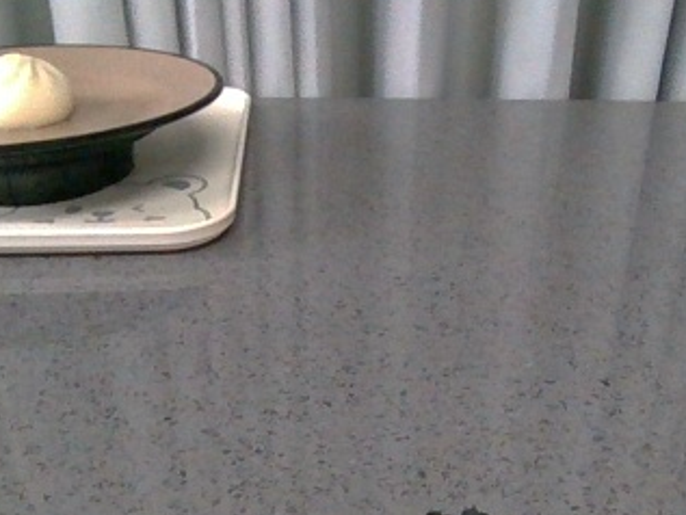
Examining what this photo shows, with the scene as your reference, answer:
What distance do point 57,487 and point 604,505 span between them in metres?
0.171

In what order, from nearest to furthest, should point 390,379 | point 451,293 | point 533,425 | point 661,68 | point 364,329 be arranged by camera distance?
point 533,425
point 390,379
point 364,329
point 451,293
point 661,68

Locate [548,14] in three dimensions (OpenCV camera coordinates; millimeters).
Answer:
(158, -185, 674)

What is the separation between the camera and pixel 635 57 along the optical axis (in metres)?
0.695

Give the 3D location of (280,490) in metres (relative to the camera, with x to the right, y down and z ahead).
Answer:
(-0.020, 0.073, 0.265)

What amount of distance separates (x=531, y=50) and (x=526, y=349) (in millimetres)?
405

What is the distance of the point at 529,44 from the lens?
68.9 cm

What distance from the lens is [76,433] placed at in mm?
292

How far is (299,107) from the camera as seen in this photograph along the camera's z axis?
26.40 inches

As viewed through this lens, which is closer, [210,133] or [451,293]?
[451,293]

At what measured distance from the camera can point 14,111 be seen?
50.6 centimetres

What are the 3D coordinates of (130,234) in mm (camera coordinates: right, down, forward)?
(-100, -10, 415)

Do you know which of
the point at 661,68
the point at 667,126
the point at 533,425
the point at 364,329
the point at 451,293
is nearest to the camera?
the point at 533,425

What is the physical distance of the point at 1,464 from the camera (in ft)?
0.909

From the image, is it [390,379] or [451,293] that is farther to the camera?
[451,293]

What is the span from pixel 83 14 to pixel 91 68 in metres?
0.090

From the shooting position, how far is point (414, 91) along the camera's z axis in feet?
2.296

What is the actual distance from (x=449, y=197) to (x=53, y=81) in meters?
0.240

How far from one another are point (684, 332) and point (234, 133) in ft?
1.078

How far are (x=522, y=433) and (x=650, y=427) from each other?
0.152 ft

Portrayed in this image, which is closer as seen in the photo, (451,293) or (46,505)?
(46,505)

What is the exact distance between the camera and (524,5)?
0.680 metres

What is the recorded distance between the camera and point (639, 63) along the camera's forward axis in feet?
2.285
